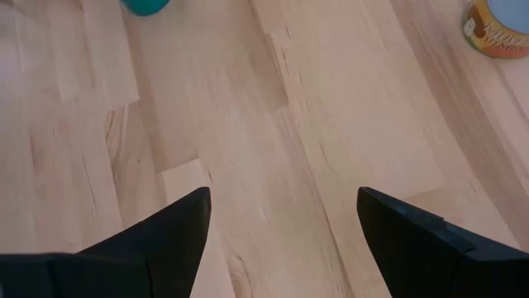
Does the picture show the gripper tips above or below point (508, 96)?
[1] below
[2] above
[1]

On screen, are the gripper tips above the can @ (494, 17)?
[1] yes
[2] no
[2]

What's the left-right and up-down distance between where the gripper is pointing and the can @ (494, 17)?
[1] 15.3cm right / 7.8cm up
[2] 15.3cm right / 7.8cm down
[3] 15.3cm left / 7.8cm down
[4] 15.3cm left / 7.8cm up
[1]

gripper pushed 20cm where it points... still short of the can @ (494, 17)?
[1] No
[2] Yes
[1]

